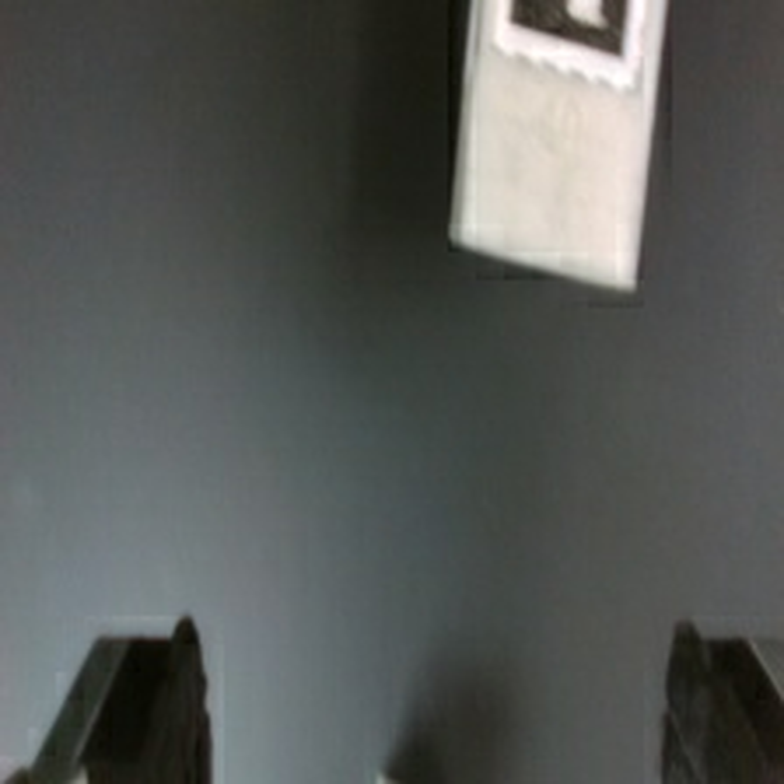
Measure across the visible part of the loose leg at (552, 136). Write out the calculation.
Real size ≈ 3.4 cm
Edges: (454, 125), (649, 147)
Size in pixels = √((649 − 454)² + (147 − 125)²) = 196 px
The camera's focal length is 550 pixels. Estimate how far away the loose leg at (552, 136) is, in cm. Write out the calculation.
Distance = focal length × real size / size in pixels = 550 × 3.4 / 196 = 9.5 cm
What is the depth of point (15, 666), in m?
0.141
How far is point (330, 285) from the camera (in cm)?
13.1
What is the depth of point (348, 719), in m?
0.138
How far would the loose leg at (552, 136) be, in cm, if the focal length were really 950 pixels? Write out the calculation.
Distance = focal length × real size / size in pixels = 950 × 3.4 / 196 = 16.5 cm
